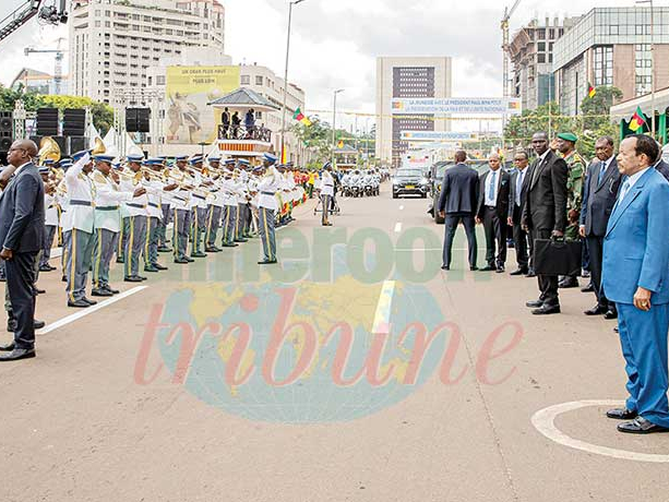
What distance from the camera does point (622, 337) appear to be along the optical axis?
5.85 meters

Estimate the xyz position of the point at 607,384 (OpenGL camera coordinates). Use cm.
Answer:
(214, -105, -691)

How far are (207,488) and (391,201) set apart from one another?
41333 mm

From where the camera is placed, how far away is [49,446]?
523 cm

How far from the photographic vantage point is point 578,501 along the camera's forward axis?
4.43m

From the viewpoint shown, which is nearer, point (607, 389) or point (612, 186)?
point (607, 389)

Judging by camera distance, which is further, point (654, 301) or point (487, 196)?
point (487, 196)

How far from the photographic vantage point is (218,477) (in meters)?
4.70

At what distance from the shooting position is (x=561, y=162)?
10.5m

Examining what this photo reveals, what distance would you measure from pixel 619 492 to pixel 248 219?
1773cm

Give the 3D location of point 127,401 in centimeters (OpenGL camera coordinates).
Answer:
(-152, -110, -629)

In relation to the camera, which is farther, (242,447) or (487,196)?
(487,196)

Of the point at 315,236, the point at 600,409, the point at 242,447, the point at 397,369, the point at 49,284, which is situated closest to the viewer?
the point at 242,447

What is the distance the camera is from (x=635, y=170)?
19.0 ft

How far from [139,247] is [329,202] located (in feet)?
51.6

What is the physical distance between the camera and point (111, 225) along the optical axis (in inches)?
453

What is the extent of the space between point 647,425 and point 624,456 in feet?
1.77

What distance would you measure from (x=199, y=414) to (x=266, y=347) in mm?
2133

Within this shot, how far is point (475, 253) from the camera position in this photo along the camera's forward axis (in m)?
14.7

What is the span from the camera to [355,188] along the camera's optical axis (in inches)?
2095

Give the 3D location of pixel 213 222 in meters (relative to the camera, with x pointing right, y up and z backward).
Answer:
(-2.58, 0.62, -18.41)

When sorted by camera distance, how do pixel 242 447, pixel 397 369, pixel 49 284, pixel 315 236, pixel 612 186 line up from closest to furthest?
1. pixel 242 447
2. pixel 397 369
3. pixel 612 186
4. pixel 49 284
5. pixel 315 236

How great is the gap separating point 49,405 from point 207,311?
155 inches
